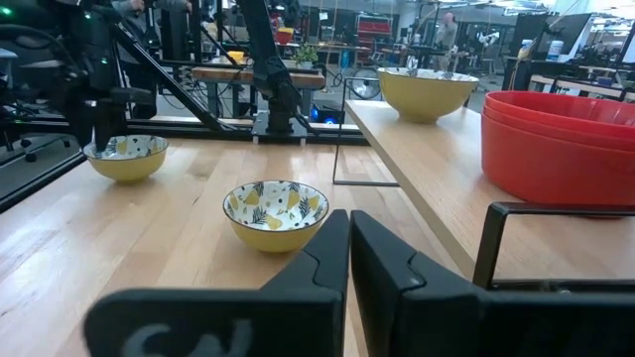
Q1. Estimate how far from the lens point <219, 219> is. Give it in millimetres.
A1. about 437 mm

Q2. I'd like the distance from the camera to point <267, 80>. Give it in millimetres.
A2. about 668 mm

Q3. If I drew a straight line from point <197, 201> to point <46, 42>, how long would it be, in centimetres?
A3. about 28.3 cm

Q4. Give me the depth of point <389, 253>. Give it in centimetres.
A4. about 7.4 cm

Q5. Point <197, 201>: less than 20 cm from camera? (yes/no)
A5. no

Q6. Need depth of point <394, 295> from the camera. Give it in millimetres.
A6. about 63 mm

